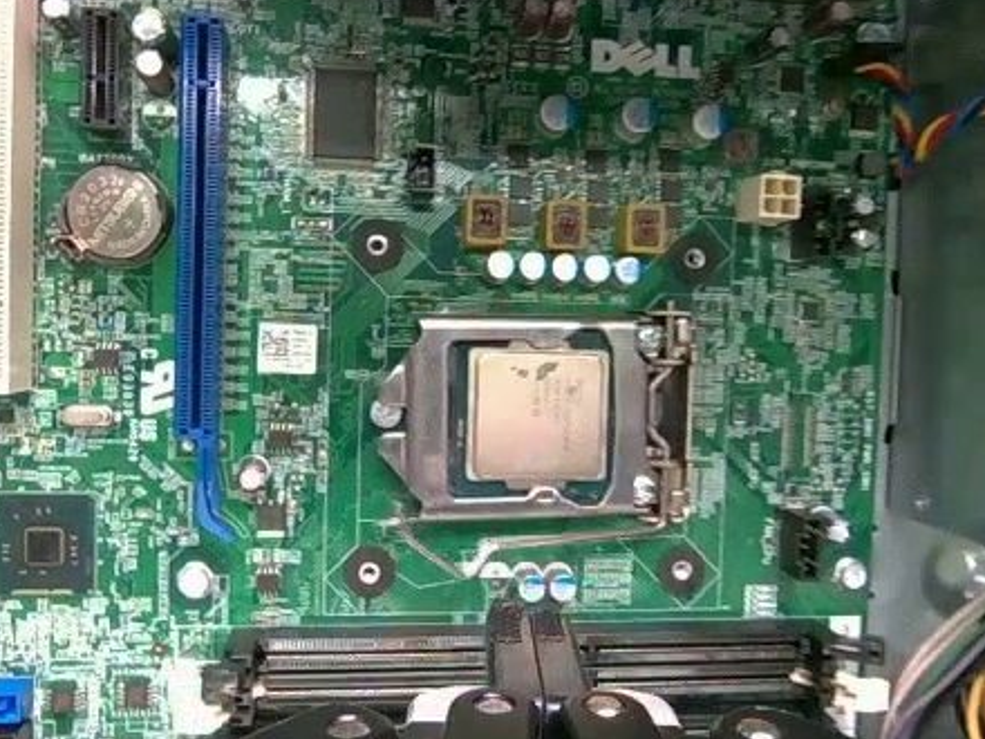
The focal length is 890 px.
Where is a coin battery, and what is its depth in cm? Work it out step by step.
Pixel: (113, 213)
Endpoints: (62, 210), (171, 219)
Size in pixels = sqrt((171 - 62)**2 + (219 - 210)**2) = 109 px
Actual size ~ 2.3 cm
Distance from the camera = focal length * actual size / size in pixels = 890 * 2.3 / 109 = 18.8 cm
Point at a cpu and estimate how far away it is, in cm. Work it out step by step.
Pixel: (536, 417)
Endpoints: (535, 487), (540, 348)
Size in pixels = sqrt((540 - 535)**2 + (487 - 348)**2) = 139 px
Actual size ~ 3.2 cm
Distance from the camera = focal length * actual size / size in pixels = 890 * 3.2 / 139 = 20.5 cm
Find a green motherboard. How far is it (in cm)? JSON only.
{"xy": [314, 484], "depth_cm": 20.2}
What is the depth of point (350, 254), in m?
0.201
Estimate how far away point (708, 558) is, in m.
0.216
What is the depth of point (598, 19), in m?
0.206
